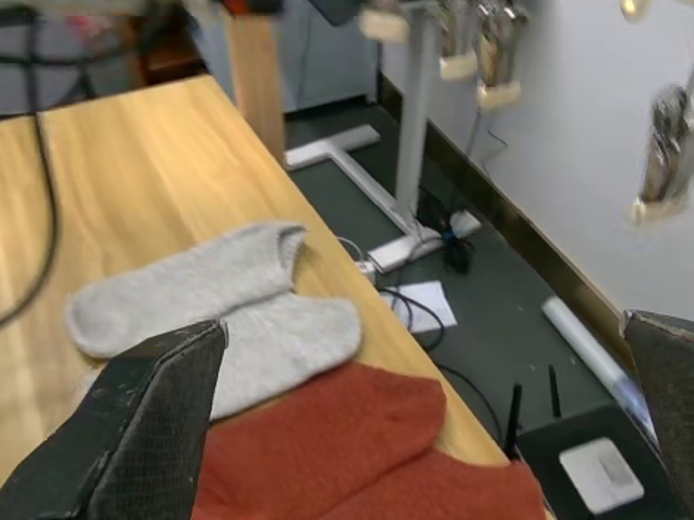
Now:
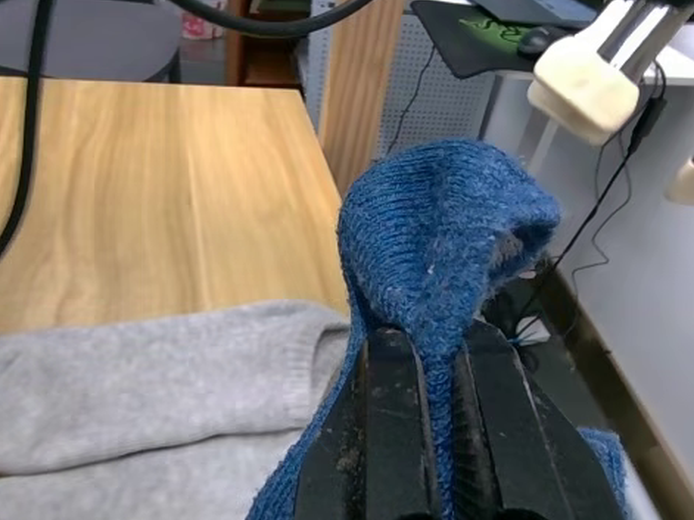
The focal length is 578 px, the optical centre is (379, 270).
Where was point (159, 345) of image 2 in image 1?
[180, 270]
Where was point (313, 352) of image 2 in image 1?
[278, 248]
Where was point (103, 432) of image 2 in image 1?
[167, 322]
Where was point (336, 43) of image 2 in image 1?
[231, 35]
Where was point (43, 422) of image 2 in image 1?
[129, 325]
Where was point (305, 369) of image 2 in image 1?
[276, 258]
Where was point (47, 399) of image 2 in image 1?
[126, 314]
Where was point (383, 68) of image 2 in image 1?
[270, 44]
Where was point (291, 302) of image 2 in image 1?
[254, 224]
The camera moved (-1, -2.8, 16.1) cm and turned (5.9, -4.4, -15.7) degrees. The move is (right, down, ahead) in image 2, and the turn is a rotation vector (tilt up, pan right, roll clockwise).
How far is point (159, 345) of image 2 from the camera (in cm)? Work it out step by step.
In image 1: (180, 270)
Lens distortion: small
With the camera's turn undone = (180, 270) rotated by (-5.9, 4.4, 15.7) degrees = (227, 281)
Parallax in x = 227 − 159 = 68 px
Pixels from centre = 227 − 379 = -152 px
Depth = (focal length × move right − pixels from centre × move ahead) / parallax = (578 × (-1) − (-152) × 16.1) / 68 = (-578 − (-2447.2)) / 68 = 1869.2 / 68 = 27.5 cm
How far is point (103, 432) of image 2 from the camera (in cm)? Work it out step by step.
In image 1: (167, 322)
Lens distortion: small
With the camera's turn undone = (167, 322) rotated by (-5.9, 4.4, 15.7) degrees = (200, 327)
Parallax in y = 327 − 432 = -105 px
Pixels from centre = 327 − 270 = 57 px
Depth = (focal length × move down − pixels from centre × move ahead) / parallax = (578 × (-2.8) − 57 × 16.1) / (-105) = (-1618.4 − 917.7) / (-105) = -2536.1 / (-105) = 24.2 cm
